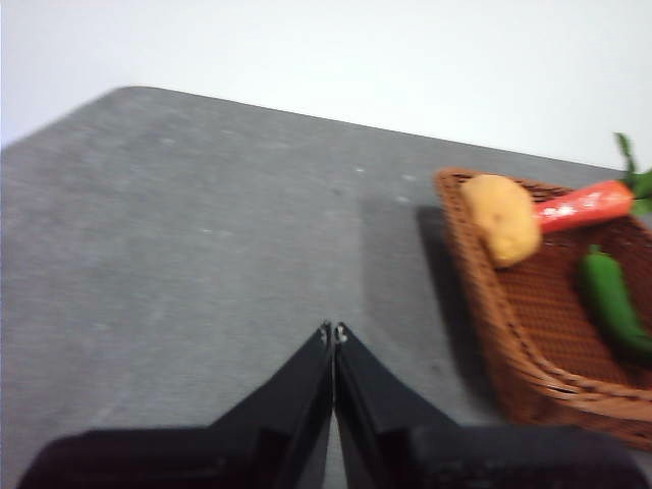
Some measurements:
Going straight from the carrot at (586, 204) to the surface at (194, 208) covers 0.358 meters.
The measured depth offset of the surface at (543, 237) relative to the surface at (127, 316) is 0.174 meters.
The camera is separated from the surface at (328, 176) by 0.538 meters.
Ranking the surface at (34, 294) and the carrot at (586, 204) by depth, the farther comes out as the carrot at (586, 204).
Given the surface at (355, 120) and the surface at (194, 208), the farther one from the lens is the surface at (355, 120).
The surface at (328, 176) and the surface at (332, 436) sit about 0.343 meters from each other.
